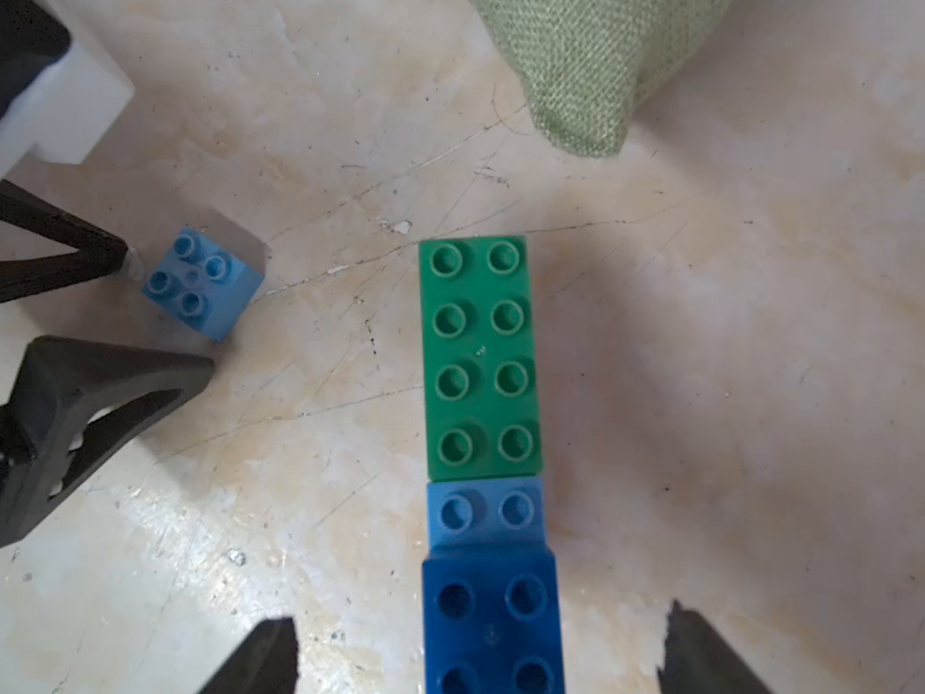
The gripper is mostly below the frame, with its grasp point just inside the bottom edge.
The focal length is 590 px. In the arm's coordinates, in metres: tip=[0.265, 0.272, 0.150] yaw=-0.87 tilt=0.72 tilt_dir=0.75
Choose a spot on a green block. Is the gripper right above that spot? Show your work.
Green block: pixel (480, 361)
Spot straight below the gripper: (482, 610)
Error right in the picture ≈ -0.002 m
Error up in the picture ≈ 0.060 m
Picture right, in the arm's axes = (cos(yaw), sin(yaw)) = (cos(-0.87), sin(-0.87)) = (0.645, -0.764)
Picture up, in the arm's axes = (-sin(yaw), cos(yaw)) = (0.764, 0.645)
Move = error right × picture right + error up × picture up = -0.002 × (0.645, -0.764) + 0.060 × (0.764, 0.645) = (0.045, 0.040) m
New position = tip + move = (0.265, 0.272) + (0.045, 0.040) = (0.310, 0.312) m
Distance to move = √(0.045² + 0.040²) = 0.060 m
Lined up (within 0.02 m)? 0.060 ≥ 0.02, so no
